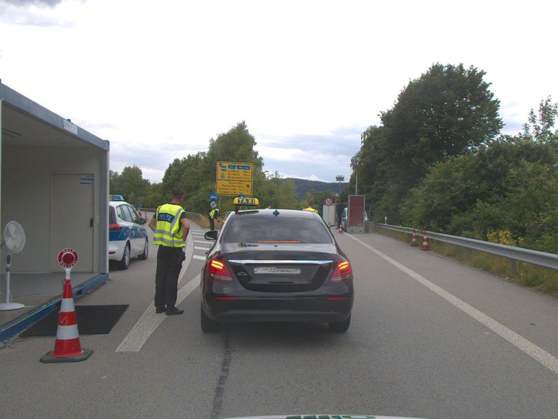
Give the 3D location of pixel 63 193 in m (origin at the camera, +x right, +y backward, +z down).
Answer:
(-4.51, -11.99, -0.32)

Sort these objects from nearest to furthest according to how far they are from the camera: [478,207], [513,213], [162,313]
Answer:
[162,313] < [513,213] < [478,207]

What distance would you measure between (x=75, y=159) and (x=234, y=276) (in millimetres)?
7234

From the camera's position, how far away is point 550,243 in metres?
13.5

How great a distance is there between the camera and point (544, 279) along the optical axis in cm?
1160

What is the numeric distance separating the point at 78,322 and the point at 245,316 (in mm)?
1698

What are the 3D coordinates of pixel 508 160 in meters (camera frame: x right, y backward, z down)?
(9.84, -23.78, -2.00)

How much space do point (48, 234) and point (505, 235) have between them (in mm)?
12774

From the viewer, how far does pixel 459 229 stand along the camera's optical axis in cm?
2273

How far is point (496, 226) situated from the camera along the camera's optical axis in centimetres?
1974

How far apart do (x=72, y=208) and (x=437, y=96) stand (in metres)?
35.5

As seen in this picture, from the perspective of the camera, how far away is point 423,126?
4019 centimetres

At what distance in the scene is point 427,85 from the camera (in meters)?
41.1

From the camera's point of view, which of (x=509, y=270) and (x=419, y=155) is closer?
(x=509, y=270)

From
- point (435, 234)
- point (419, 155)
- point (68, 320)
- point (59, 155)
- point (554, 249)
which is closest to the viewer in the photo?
point (68, 320)

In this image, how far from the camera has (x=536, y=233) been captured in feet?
58.2

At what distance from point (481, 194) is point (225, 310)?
64.7ft

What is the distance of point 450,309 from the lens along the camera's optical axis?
8772 mm

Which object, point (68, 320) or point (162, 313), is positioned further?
point (162, 313)

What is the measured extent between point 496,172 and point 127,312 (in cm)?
1888

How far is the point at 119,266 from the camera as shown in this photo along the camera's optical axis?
13.8 metres

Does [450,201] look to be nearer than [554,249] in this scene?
No

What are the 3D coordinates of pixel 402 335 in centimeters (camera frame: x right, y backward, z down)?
(152, -688, 148)
